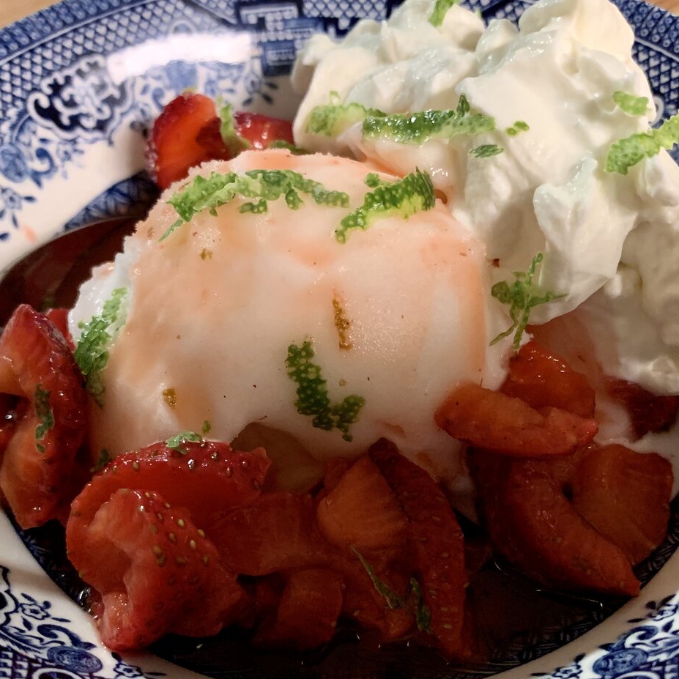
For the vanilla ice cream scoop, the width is 6.9 cm.
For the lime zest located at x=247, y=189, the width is 0.7 cm.
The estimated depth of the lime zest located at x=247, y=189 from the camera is 20.9 cm.
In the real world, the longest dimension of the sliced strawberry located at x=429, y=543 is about 3.5 cm.
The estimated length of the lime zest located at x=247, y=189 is 2.9 cm.
